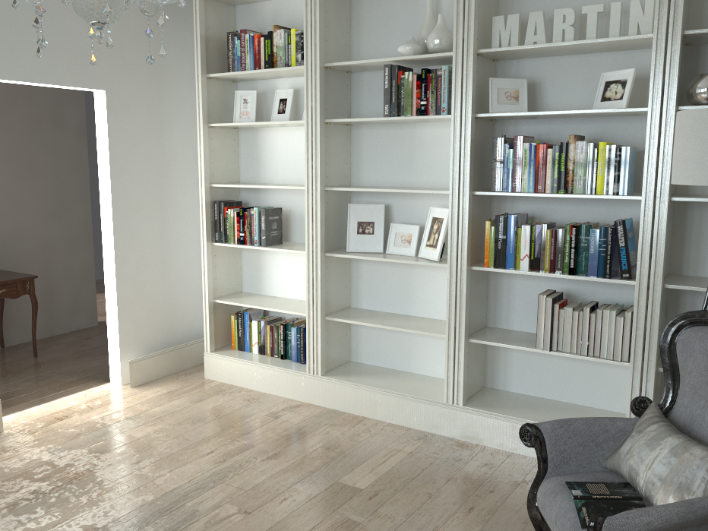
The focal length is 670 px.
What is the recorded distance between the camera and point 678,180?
2.49 metres

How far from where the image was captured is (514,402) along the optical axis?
383 cm

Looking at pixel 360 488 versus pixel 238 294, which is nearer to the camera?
pixel 360 488

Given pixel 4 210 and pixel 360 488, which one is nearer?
pixel 360 488

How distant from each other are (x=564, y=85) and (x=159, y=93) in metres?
2.76

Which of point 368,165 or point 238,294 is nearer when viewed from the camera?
point 368,165

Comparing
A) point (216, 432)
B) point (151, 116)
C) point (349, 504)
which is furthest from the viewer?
point (151, 116)

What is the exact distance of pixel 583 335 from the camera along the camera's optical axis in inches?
135

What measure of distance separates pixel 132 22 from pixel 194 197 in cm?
129

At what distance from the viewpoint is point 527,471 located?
11.2 ft

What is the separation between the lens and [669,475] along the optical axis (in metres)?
2.15

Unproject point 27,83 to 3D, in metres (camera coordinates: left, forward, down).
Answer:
(1.95, 4.02, -1.08)

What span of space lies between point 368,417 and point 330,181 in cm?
148

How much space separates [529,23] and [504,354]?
185 cm

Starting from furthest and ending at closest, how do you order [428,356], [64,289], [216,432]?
[64,289] > [428,356] > [216,432]

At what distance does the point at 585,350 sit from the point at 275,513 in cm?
172

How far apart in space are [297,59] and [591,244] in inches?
85.5

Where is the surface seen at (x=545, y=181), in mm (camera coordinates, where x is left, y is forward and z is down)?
(-977, 3450, -427)

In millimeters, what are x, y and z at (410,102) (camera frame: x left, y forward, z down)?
(-315, 3753, -904)

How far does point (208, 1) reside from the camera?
4544mm

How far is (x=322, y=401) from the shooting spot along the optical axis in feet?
14.1

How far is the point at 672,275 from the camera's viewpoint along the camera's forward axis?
11.2ft

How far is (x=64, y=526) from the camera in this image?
289 centimetres
